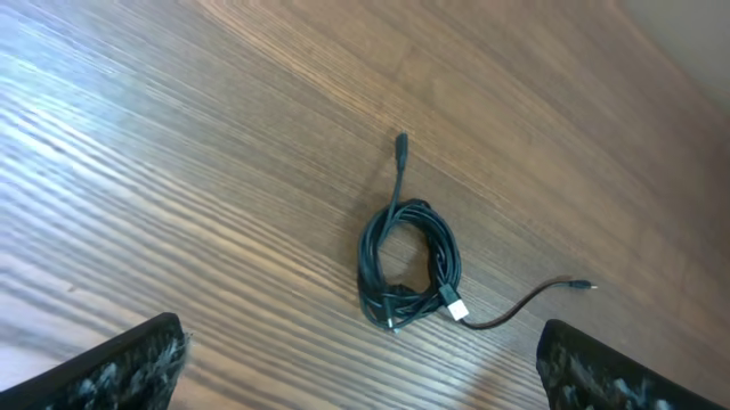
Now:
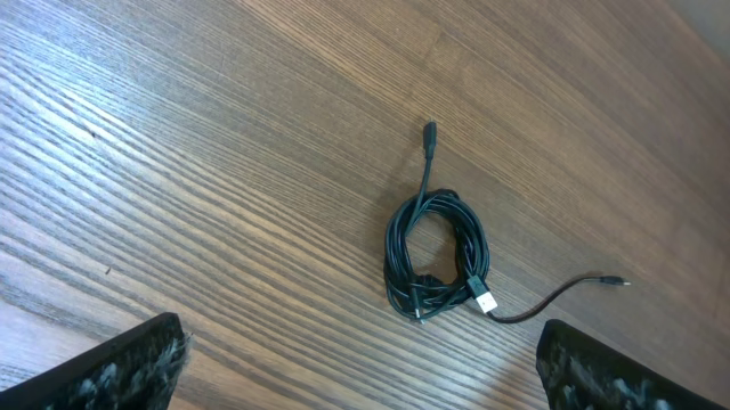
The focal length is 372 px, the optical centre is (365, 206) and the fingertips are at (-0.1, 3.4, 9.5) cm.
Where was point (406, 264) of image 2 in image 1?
[379, 275]
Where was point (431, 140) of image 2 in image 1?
[403, 151]
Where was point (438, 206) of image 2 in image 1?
[410, 216]
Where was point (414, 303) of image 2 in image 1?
[387, 313]
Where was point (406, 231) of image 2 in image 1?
[379, 242]
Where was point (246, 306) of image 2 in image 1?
[218, 321]
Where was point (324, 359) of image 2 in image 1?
[298, 371]
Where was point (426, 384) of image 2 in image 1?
[400, 392]
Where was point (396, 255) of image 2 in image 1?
[368, 266]
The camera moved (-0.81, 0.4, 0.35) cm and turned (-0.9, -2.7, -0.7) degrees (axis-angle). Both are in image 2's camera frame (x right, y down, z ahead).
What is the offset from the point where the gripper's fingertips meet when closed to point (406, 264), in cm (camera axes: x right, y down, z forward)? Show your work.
Match in image 1: (379, 275)
Lens distortion: small, but the parallax is too slight for a reliable depth
Depth: about 28.3 cm
Right of the camera = (x - centre x) * depth / focal length = (406 - 365) * 28.3 / 372 = 3.1 cm
Down from the camera = (y - centre y) * depth / focal length = (264 - 206) * 28.3 / 372 = 4.4 cm
From the fingertips = (right, down, depth) - fingertips = (3.1, 4.4, 28.3) - (-0.1, 3.4, 9.5) = (3.2, 1.0, 18.8) cm
Between the fingers? no
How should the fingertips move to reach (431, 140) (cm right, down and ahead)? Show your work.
Match in image 1: (403, 151)
Lens distortion: small
Without the rotation = (403, 151) rotated by (0.9, 2.7, 0.7) degrees = (422, 145)
Disparity in x = 422 - 431 = -9 px, too small to triangulate
Depth: about 31.9 cm
Right of the camera = (x - centre x) * depth / focal length = (431 - 365) * 31.9 / 372 = 5.7 cm
Down from the camera = (y - centre y) * depth / focal length = (140 - 206) * 31.9 / 372 = -5.7 cm
From the fingertips = (right, down, depth) - fingertips = (5.7, -5.7, 31.9) - (-0.1, 3.4, 9.5) = (5.8, -9.1, 22.4) cm
Between the fingers? no
